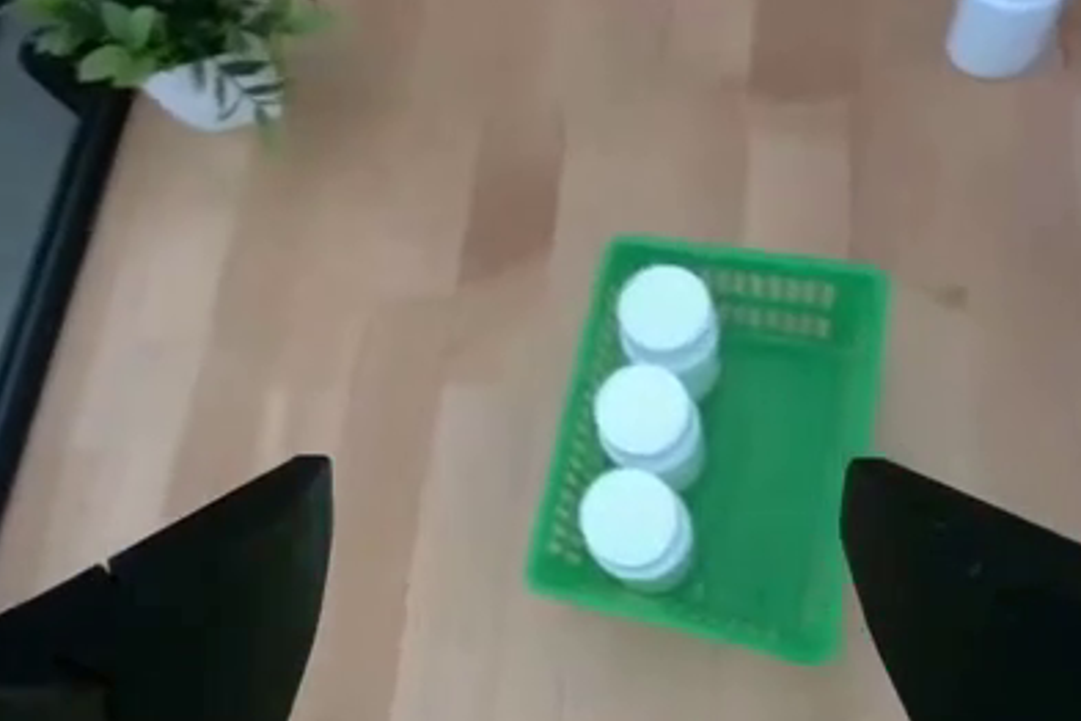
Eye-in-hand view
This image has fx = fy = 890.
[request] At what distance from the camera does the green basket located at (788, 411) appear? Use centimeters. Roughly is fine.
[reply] 39
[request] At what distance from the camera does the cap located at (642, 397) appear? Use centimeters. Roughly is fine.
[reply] 34
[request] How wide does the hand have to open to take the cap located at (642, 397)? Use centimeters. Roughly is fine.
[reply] 4
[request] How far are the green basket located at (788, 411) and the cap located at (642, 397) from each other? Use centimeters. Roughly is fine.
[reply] 9
